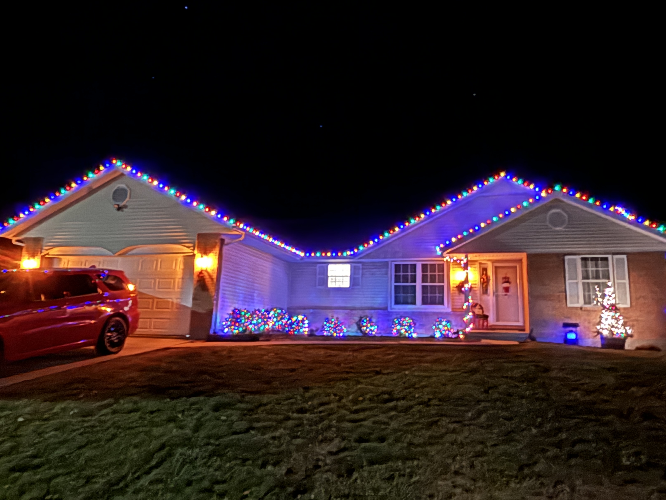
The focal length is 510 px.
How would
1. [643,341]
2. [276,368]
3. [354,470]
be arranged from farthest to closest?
[643,341] > [276,368] > [354,470]

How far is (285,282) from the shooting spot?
1881cm

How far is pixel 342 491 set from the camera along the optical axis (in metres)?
4.80

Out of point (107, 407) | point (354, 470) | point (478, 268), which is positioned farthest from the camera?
point (478, 268)

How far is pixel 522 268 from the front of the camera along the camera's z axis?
50.4 ft

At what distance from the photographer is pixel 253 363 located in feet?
31.6

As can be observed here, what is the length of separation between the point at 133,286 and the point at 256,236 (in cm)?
386

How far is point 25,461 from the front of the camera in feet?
18.7

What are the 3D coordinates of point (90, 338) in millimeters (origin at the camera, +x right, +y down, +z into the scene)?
(-4685, 1696, 10264)

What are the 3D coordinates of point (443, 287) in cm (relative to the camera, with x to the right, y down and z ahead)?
(373, 127, 1714)

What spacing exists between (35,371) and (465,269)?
11.2 meters

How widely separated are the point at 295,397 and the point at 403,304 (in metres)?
10.6

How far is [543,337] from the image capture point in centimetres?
1376

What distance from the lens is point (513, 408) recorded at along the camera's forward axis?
6578 mm

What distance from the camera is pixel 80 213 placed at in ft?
51.1

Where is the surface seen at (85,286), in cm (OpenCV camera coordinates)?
(-486, 71, 1042)

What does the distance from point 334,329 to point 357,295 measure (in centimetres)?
182

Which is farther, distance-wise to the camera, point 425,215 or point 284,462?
point 425,215

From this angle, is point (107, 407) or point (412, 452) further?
point (107, 407)

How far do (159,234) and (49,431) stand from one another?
881cm

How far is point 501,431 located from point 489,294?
33.7ft

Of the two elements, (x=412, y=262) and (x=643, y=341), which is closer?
(x=643, y=341)

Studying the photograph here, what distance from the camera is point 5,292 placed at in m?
9.28
